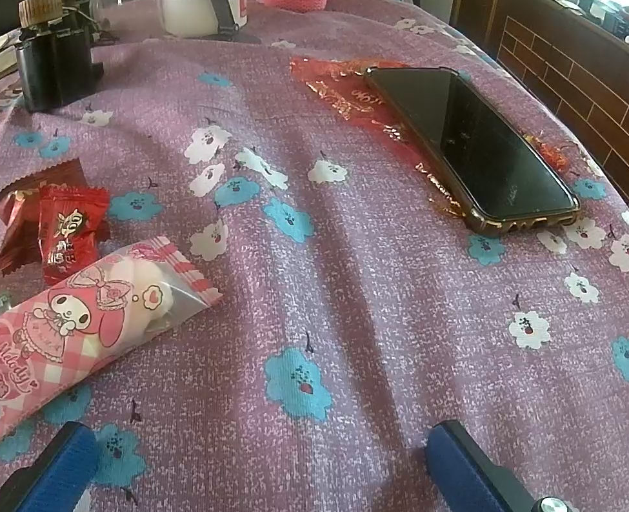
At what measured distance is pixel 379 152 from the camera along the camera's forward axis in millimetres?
206

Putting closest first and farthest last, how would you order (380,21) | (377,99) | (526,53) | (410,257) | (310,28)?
(410,257) < (377,99) < (310,28) < (380,21) < (526,53)

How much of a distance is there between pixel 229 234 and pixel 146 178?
0.065 m

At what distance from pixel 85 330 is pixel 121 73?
239mm

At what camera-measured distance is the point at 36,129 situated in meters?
0.211

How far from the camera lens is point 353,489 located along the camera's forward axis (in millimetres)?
96

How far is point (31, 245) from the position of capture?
12.9 centimetres

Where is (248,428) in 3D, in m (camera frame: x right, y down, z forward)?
(-0.019, 0.050, 0.106)

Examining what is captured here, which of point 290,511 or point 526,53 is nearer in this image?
point 290,511

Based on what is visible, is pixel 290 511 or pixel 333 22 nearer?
pixel 290 511

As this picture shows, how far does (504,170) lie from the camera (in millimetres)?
196

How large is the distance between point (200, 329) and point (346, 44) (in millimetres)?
290

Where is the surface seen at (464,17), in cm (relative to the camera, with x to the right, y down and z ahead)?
(58.6, -90.7, 123.0)

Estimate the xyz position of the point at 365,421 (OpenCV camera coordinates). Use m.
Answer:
(0.016, 0.048, 0.111)

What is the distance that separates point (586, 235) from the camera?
0.184 metres

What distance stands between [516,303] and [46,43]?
12.38 inches

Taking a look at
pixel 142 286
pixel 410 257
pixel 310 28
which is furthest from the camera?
pixel 310 28

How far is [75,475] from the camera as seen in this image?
0.078 metres

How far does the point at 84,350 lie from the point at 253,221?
7.6 cm

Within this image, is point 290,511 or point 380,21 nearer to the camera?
point 290,511

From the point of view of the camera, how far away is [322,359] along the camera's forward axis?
121 millimetres

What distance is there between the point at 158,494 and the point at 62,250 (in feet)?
0.296

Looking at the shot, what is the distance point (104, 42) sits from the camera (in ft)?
1.053
